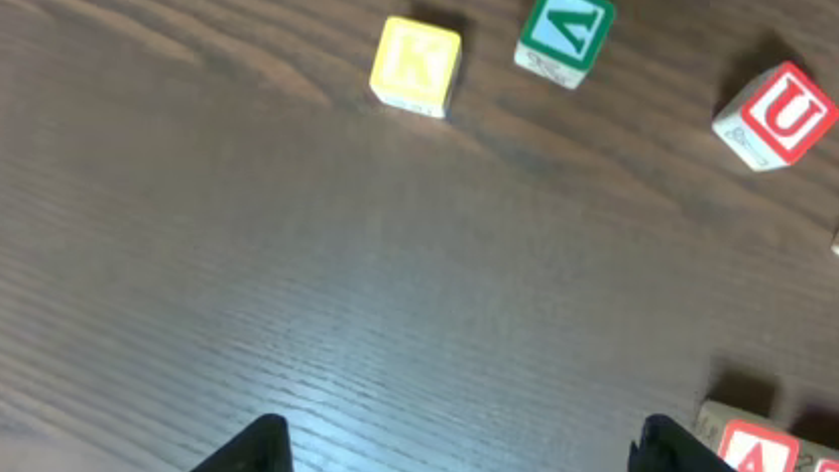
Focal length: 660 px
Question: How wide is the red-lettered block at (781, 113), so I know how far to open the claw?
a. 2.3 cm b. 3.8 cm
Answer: b. 3.8 cm

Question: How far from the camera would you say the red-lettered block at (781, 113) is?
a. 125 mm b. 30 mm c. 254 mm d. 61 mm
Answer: c. 254 mm

